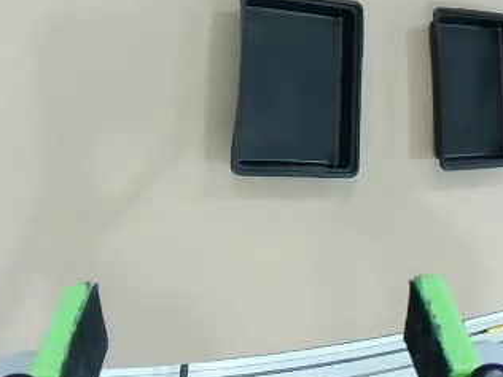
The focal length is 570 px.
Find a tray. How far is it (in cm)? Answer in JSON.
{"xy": [303, 40], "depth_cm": 61.5}
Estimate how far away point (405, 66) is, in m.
0.652
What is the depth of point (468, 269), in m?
0.670
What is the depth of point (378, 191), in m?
0.637
